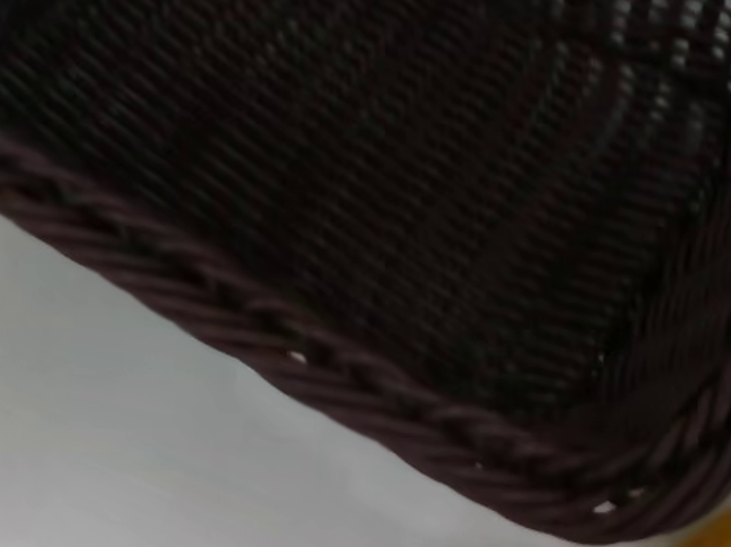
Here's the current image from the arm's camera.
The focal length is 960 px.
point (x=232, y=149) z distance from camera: 0.34 m
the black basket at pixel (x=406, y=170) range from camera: 0.34 m
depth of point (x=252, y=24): 0.36 m
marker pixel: no marker in this image
